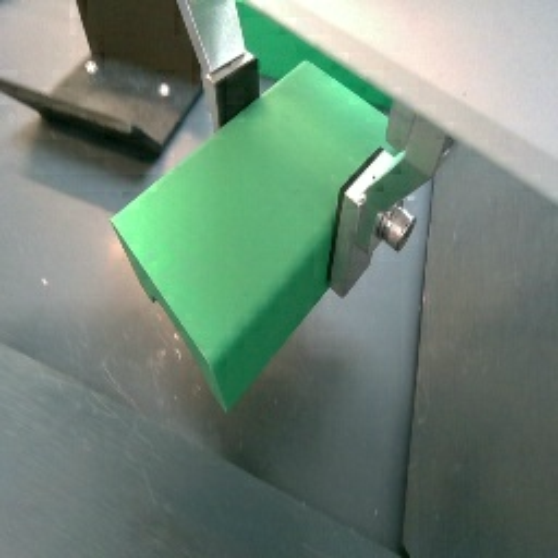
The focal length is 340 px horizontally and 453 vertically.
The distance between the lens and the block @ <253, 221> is 12.3 cm.
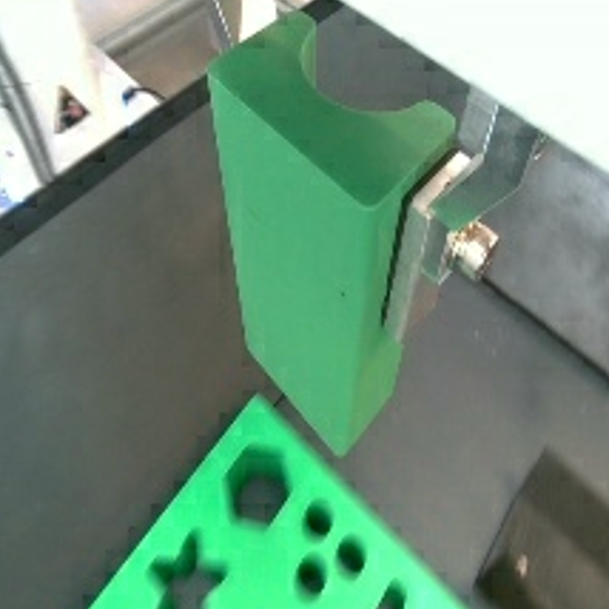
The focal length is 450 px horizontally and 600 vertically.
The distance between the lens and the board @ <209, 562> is 32.2 cm.
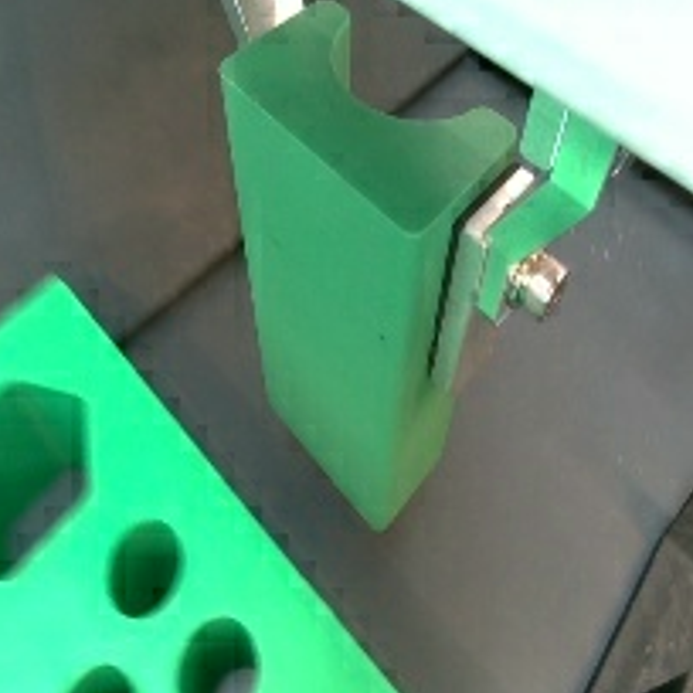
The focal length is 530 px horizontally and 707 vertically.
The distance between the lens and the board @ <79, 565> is 14.9 cm.
